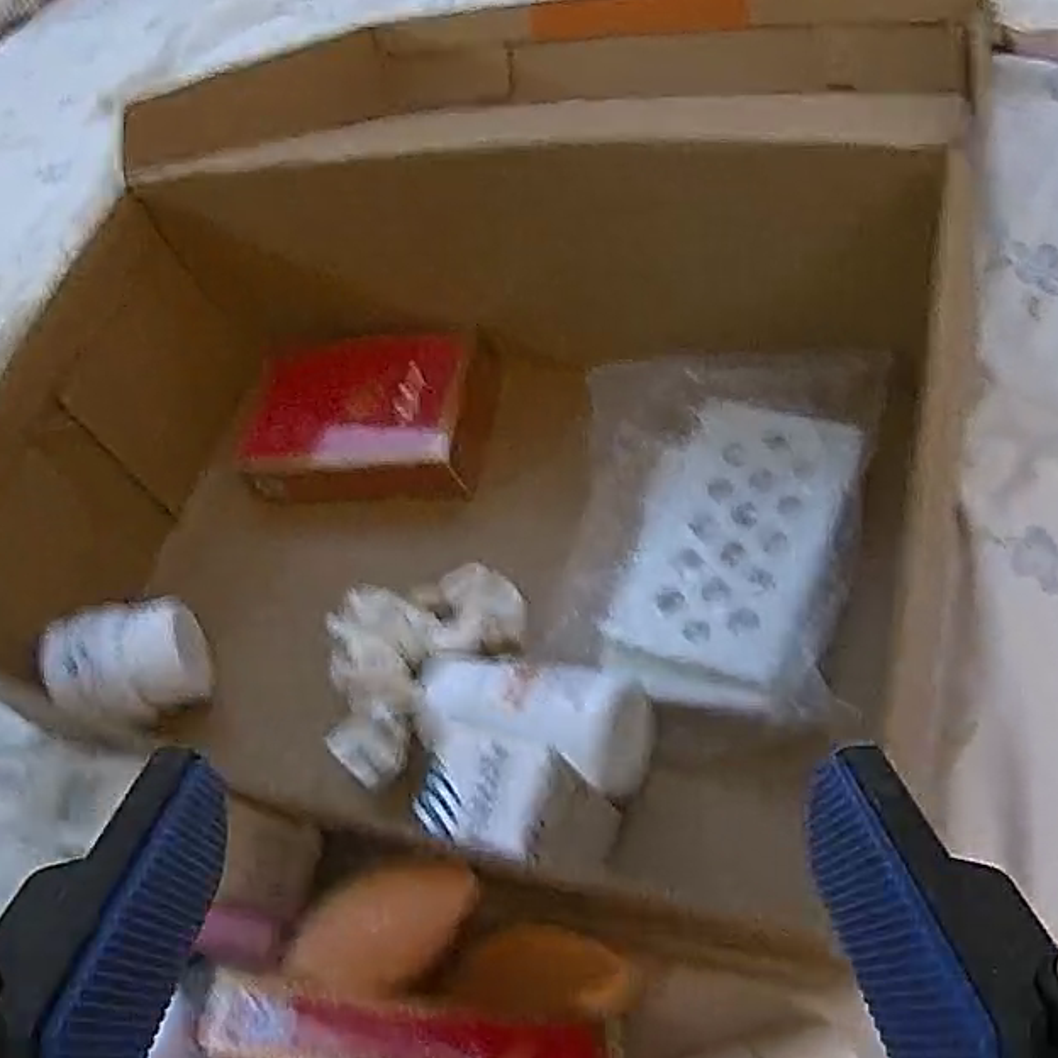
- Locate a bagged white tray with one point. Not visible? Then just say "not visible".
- (735, 536)
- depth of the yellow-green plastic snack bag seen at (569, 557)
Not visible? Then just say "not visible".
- not visible
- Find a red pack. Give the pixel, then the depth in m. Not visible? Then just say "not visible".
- (361, 417), 0.351 meters
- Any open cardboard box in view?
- yes
